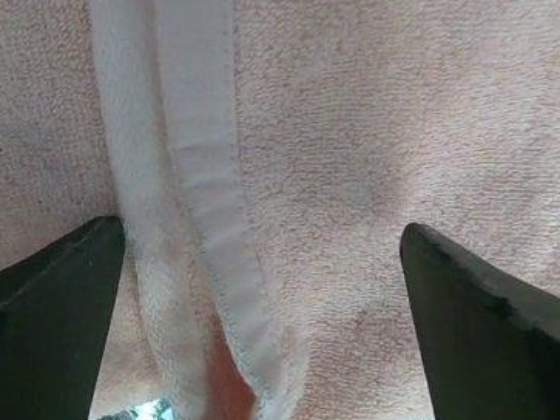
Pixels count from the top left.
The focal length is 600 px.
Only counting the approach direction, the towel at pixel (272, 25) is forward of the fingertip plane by 2 cm.
